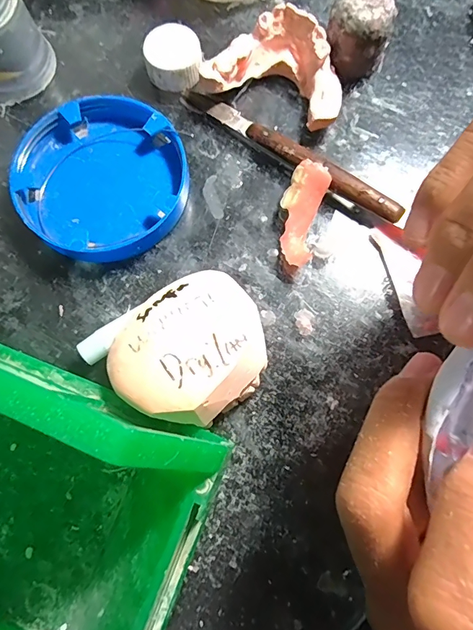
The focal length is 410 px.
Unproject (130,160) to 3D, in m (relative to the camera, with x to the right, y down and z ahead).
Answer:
(-0.052, -0.077, 0.205)

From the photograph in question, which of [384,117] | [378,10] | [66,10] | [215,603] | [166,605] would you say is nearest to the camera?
[166,605]

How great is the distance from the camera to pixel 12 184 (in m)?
0.190

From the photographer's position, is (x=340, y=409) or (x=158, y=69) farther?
(x=158, y=69)

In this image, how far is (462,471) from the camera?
0.087m

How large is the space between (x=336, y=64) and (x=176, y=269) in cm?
13.4

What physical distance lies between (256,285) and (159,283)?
45mm

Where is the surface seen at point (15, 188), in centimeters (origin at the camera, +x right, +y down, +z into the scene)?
(-10.2, -5.8, 19.1)

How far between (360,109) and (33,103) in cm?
17.1

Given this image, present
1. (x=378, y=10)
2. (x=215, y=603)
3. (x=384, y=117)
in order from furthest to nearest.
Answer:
(x=384, y=117) > (x=378, y=10) > (x=215, y=603)

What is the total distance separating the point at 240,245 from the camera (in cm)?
19.6

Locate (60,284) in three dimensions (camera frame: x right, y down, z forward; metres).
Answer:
(-0.082, -0.014, 0.193)

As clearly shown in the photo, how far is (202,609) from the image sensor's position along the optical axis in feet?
0.532

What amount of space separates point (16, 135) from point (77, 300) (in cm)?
10.0

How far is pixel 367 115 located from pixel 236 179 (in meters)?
0.076

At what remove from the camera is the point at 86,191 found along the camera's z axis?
0.662 ft

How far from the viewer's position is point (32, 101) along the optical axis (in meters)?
0.218

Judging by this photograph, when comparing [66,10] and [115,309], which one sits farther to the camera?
[66,10]

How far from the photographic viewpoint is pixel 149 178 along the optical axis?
203mm

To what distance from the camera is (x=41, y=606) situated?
0.156 meters

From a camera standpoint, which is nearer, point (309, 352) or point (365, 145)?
point (309, 352)

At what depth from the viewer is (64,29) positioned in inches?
9.02

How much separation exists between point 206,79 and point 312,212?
0.082m
